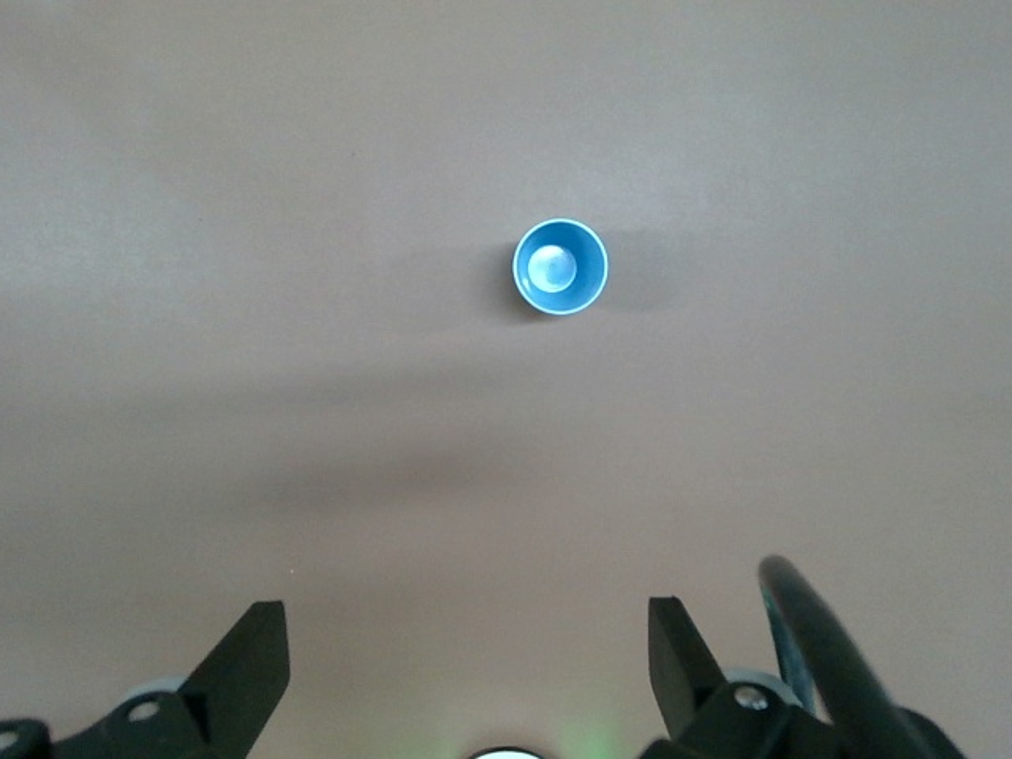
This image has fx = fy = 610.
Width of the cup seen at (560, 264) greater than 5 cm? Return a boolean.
true
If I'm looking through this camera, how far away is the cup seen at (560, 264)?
59.9 cm
